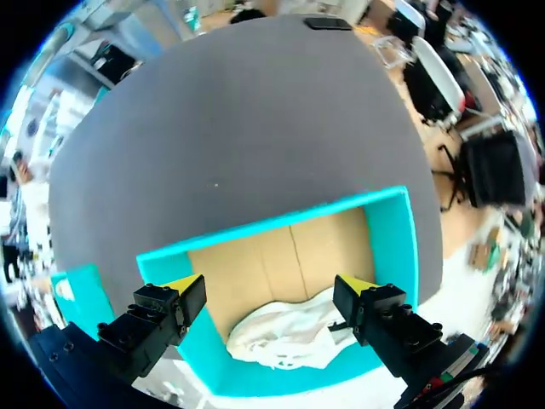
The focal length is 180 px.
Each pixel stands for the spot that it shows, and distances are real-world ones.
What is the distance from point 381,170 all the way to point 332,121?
142 mm

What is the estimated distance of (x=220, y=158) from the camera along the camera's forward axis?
0.334m

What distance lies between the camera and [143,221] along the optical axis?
34.4cm

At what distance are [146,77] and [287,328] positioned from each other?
2.498 feet

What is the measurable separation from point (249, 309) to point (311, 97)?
1.500 ft

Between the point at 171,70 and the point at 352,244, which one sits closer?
the point at 352,244

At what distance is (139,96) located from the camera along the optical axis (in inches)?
14.03

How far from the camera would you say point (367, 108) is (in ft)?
1.041

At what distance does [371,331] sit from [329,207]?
0.139 metres

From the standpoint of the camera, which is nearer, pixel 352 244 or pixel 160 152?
pixel 352 244

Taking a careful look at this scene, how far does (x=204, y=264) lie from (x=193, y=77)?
18.03 inches

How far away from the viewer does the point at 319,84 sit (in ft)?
1.065

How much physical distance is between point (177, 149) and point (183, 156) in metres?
0.026

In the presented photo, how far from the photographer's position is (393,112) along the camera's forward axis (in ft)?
1.026

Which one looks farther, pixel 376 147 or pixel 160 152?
pixel 160 152

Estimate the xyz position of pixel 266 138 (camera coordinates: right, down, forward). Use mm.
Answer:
(-7, -136, 330)

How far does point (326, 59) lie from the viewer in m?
0.324

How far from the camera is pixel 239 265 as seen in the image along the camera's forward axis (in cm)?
32.2

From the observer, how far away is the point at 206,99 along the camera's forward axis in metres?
0.340

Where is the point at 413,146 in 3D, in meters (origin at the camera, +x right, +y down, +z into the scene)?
(0.339, -0.149, 0.309)

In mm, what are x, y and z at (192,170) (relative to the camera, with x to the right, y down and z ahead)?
(-158, -77, 338)
